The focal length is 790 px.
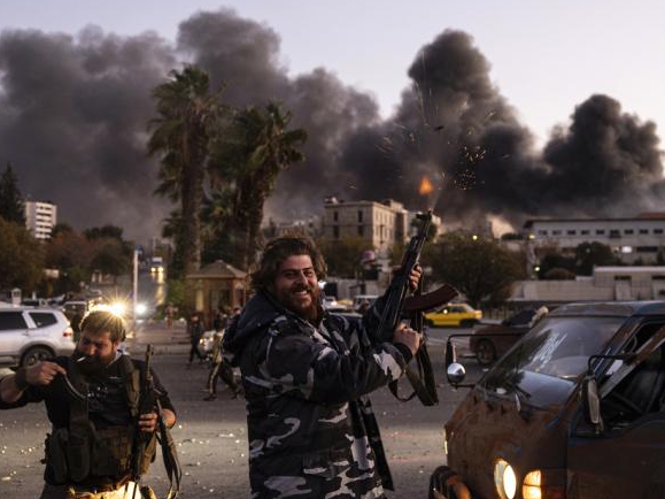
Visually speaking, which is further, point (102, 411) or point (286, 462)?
point (102, 411)

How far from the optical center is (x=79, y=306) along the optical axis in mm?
35872

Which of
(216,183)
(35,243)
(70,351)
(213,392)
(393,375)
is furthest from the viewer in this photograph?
(35,243)

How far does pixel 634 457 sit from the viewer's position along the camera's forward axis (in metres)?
3.33

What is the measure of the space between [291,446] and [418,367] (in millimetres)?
807

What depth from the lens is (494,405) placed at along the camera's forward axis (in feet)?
14.1

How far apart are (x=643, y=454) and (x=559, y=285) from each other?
2725 inches

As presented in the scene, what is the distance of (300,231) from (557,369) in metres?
1.91

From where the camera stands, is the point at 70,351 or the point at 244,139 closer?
the point at 70,351

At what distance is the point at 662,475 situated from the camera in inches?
129

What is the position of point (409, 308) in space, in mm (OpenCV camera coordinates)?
(317, 243, 3253)

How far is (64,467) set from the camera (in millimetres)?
3651

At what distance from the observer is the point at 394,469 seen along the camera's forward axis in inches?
312

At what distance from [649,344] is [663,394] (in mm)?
419

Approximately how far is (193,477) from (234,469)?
0.50 meters

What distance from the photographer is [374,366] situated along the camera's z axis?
2757mm

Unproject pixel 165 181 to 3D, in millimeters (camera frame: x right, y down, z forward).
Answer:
(-8806, -3614, 41851)

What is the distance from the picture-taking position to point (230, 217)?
145 ft

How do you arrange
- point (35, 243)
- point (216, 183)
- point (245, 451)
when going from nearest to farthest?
point (245, 451) → point (216, 183) → point (35, 243)

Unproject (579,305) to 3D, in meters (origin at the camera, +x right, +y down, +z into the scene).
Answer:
(1.51, 0.34, 4.82)

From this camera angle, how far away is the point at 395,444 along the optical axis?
935 centimetres

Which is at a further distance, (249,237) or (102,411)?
(249,237)

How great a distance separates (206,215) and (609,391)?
4635cm
